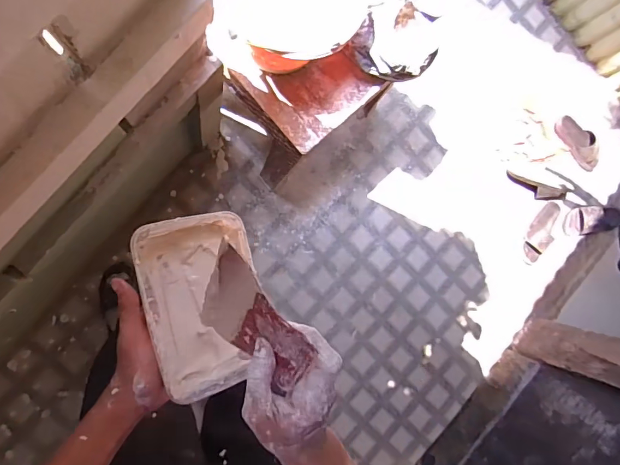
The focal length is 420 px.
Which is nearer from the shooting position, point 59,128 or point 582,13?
point 59,128

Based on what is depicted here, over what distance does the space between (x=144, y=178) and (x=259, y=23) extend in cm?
63.9

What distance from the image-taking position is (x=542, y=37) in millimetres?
1542

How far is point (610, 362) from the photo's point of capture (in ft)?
4.05

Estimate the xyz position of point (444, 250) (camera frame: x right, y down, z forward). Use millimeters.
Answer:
(481, 66, 1526)

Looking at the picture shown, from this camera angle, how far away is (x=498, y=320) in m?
1.56

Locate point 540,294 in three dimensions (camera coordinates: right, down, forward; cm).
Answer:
(86.3, 23.2, 161.0)

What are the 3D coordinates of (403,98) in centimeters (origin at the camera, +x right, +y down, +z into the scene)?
(32.4, -46.5, 147.2)

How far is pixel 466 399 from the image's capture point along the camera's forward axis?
1540mm

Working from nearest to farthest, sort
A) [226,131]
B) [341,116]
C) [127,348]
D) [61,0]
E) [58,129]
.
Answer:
[61,0], [127,348], [58,129], [341,116], [226,131]

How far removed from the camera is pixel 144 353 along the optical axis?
381 millimetres

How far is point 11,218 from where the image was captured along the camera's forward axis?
503 millimetres

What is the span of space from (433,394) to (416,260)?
1.593ft

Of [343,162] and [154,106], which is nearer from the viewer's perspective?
[154,106]

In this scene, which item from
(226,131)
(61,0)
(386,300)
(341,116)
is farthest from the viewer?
(386,300)

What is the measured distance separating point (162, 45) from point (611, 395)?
4.539 ft

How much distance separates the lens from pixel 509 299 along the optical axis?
156.2 cm

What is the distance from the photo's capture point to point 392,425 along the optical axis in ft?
4.82

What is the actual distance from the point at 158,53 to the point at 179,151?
797 mm

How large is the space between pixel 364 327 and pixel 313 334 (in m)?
1.20

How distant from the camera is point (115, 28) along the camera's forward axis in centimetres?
48.2

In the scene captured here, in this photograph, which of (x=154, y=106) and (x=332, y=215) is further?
(x=332, y=215)
